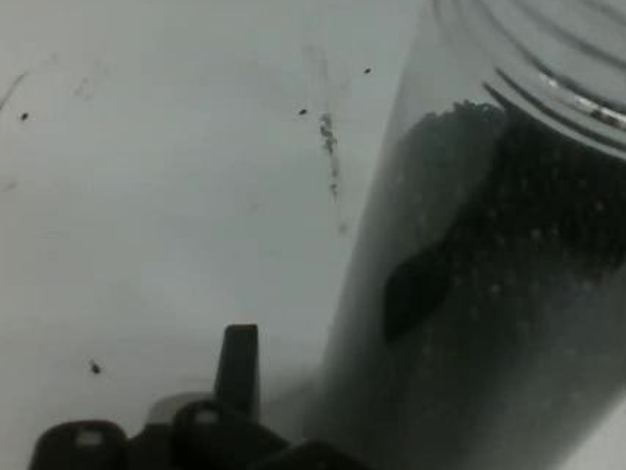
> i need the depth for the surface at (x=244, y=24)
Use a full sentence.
The surface at (x=244, y=24) lies at roughly 35.7 cm from the camera.
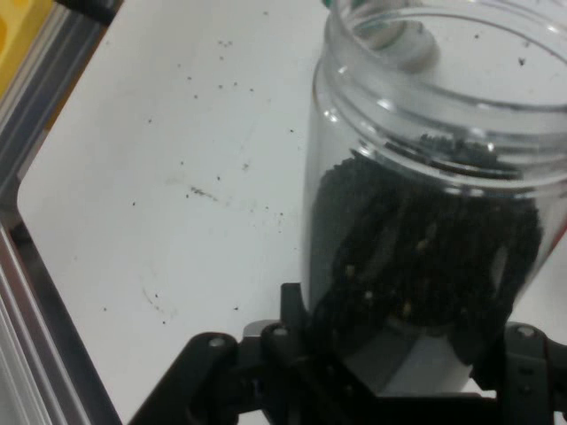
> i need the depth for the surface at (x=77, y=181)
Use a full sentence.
The surface at (x=77, y=181) lies at roughly 63.1 cm from the camera.
